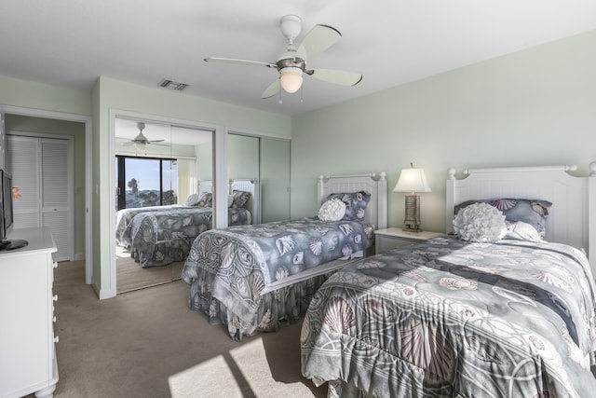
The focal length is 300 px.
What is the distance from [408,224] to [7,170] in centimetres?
535

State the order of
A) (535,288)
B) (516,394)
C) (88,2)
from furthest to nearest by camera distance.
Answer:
(88,2), (535,288), (516,394)

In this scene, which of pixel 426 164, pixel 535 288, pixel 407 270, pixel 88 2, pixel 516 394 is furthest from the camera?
pixel 426 164

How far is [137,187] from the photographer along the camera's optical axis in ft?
11.9

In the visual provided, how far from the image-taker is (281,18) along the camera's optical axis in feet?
7.02

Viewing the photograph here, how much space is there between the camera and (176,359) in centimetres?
213

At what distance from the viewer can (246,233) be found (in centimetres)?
277

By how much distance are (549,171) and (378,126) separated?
1872 millimetres

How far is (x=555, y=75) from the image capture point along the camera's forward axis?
2539 mm

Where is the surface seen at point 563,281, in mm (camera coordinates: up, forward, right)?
(-409, 1480, 1327)

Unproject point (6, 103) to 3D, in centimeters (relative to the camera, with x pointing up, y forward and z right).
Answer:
(103, 322, -317)

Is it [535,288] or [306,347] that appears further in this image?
[306,347]

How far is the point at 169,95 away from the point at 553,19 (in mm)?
3857

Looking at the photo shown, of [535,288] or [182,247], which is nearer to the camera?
[535,288]

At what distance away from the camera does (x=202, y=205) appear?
409 cm

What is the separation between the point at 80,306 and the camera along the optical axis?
10.2 ft

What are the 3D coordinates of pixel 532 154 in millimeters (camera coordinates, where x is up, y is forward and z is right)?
(403, 2676, 2112)

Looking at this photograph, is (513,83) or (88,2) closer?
(88,2)

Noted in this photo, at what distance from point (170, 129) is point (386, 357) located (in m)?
3.60

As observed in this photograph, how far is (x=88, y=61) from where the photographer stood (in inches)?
111

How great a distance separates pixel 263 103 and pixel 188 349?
3290 mm

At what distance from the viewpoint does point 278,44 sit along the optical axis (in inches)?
99.9

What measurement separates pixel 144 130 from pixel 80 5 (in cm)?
176
